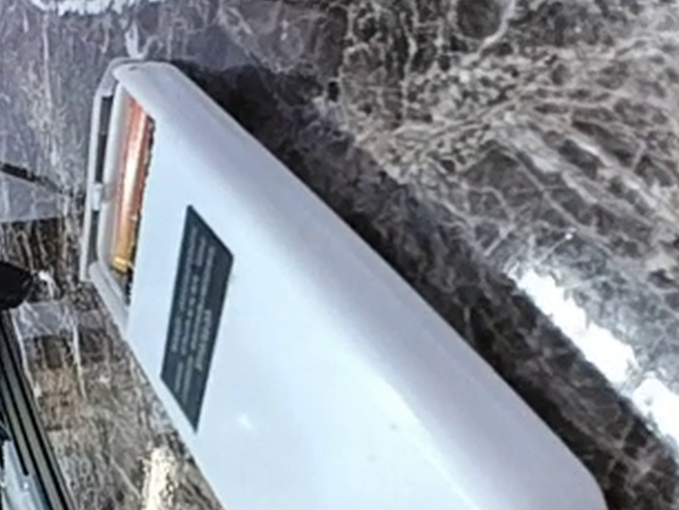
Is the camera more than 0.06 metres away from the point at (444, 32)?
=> yes
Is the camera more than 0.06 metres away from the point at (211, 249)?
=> yes
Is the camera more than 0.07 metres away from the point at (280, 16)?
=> yes
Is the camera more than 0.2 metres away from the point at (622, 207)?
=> no
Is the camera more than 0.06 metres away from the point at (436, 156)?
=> yes
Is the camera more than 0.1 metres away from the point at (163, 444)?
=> yes
